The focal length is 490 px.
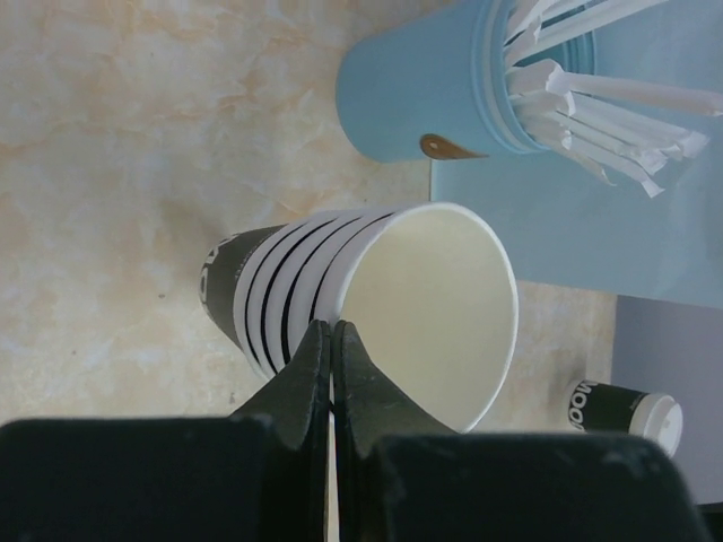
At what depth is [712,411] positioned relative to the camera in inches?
28.24

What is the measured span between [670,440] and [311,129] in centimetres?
56.1

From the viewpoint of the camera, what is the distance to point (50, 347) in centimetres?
28.8

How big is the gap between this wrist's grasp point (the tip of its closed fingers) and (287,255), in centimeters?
4.0

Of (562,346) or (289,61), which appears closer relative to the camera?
(289,61)

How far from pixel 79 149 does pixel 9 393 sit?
153 millimetres

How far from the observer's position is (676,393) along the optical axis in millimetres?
751

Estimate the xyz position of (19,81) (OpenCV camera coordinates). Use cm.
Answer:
(-19.3, -10.7, 26.2)

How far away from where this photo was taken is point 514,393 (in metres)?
0.602

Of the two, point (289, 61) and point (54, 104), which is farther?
point (289, 61)

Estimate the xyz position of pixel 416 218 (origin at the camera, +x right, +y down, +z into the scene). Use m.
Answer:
(0.021, -0.021, 0.195)

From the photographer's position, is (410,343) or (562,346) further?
(562,346)

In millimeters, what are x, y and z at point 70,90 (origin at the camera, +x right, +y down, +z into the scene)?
(-173, -107, 278)

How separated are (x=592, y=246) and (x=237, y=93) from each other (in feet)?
0.897

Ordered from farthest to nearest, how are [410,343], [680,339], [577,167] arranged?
[680,339] → [577,167] → [410,343]

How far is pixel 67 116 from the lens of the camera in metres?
0.279

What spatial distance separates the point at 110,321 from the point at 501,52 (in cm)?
28.8

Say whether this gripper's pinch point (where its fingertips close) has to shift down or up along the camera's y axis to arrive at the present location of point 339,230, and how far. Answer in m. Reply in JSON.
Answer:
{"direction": "up", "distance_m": 0.033}

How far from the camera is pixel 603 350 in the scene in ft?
2.383

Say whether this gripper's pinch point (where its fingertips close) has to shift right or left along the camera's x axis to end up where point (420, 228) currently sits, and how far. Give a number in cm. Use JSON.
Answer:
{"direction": "right", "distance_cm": 3.2}

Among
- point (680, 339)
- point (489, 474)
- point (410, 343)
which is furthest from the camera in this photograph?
point (680, 339)

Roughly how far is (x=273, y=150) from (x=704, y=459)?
767mm

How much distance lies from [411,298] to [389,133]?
192mm

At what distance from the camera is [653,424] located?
58.1 cm

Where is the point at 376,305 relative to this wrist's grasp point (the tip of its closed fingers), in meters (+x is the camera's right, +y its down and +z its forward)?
(0.015, -0.004, 0.073)

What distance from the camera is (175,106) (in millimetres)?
317

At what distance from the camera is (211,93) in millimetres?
331
